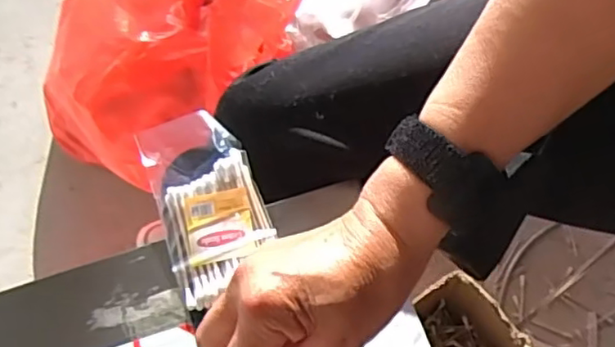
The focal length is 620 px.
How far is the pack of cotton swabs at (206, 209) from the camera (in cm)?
38.8
